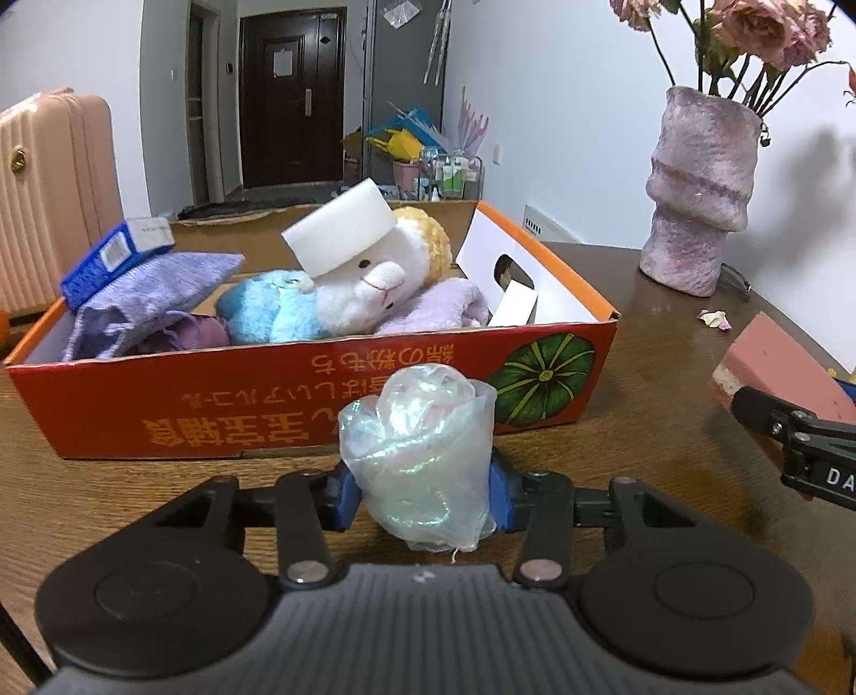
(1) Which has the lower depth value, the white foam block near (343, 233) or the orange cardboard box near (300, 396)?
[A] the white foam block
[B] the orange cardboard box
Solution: B
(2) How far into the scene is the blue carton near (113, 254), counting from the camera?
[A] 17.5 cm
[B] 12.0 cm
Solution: A
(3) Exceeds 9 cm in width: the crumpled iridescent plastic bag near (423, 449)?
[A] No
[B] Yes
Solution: A
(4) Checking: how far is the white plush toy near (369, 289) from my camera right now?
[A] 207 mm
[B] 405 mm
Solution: A
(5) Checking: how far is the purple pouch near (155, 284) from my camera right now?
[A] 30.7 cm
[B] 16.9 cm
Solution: B
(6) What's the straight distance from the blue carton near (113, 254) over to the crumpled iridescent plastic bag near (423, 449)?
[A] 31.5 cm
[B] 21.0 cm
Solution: B
